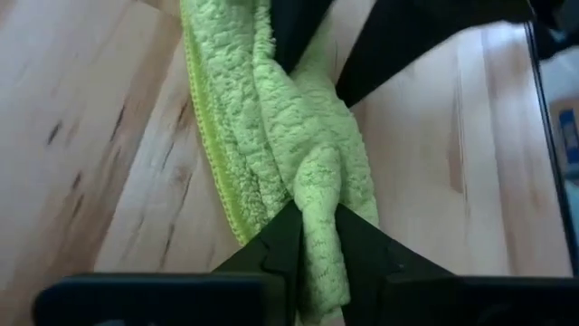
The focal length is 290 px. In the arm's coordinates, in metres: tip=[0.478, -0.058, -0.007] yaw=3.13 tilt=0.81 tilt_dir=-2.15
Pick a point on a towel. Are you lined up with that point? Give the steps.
Towel: pixel (318, 185)
Where the gripper would land if lowered vertically: (309, 218)
Gap right in the picture ≈ -0.012 m, ignoring height (the point only appears right of the landing spot because of the viewpoint)
Gap up in the picture ≈ 0.007 m
Picture right, in the arm's axes = (cos(yaw), sin(yaw)) = (cos(3.13), sin(3.13)) = (-1.000, 0.012)
Picture up, in the arm's axes = (-sin(yaw), cos(yaw)) = (-0.012, -1.000)
Move = gap right × picture right + gap up × picture up = -0.012 × (-1.000, 0.012) + 0.007 × (-0.012, -1.000) = (0.012, -0.007) m
New position = tip + move = (0.478, -0.058) + (0.012, -0.007) = (0.490, -0.065) m
Length of the move = √(0.012² + (-0.007)²) = 0.014 m
Lined up (within 0.02 m)? 0.014 < 0.02, so yes
